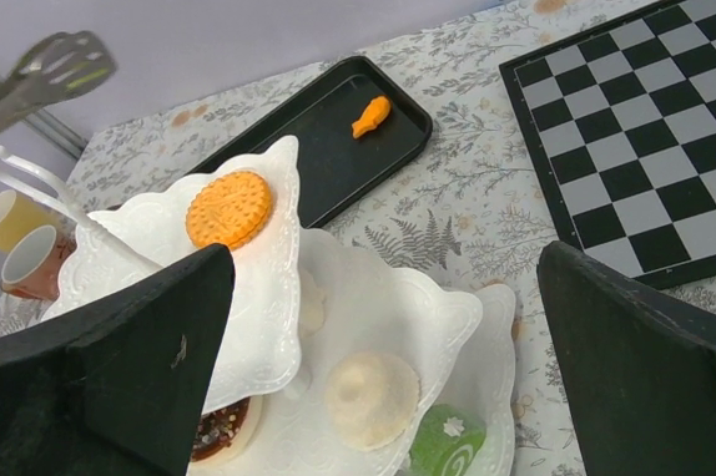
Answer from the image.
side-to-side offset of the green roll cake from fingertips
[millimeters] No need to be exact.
right 45 mm
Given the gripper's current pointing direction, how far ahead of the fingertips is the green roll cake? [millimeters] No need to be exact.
25 mm
